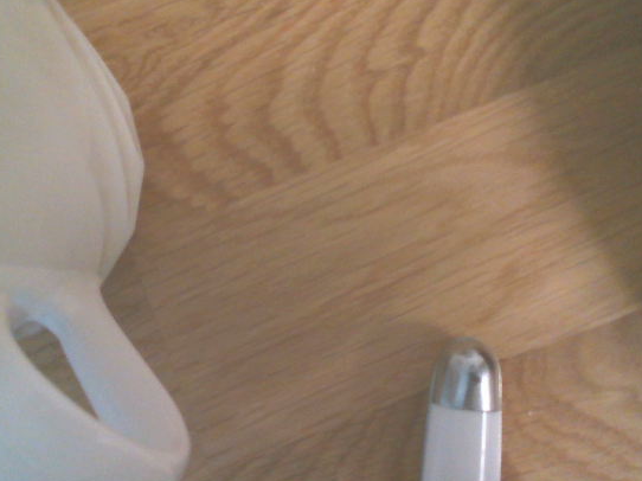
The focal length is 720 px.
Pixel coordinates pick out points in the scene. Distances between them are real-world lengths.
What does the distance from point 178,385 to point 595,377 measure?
87 millimetres

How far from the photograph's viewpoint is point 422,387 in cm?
15.1

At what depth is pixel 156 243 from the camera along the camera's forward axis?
0.152 metres

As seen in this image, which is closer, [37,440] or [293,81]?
[37,440]

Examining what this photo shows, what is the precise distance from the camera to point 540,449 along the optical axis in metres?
0.151

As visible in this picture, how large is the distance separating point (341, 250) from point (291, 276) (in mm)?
12

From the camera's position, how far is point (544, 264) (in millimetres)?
152

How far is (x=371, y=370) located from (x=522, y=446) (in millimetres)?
35

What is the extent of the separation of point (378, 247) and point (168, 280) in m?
0.045

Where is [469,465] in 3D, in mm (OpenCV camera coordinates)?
(28, 42, 137)

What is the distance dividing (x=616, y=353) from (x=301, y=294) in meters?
0.066

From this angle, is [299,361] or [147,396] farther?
[299,361]

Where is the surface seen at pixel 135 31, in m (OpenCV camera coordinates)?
(-0.040, -0.045, 0.154)

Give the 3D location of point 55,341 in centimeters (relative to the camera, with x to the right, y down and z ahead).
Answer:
(-5.6, 2.1, 15.3)

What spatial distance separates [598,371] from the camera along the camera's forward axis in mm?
151

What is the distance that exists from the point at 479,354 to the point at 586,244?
3.5 centimetres

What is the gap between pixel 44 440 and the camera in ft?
0.231

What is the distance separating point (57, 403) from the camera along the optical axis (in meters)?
0.072

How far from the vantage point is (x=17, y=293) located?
8.8 cm

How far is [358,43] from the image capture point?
0.153 meters

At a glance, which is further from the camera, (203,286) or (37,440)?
(203,286)
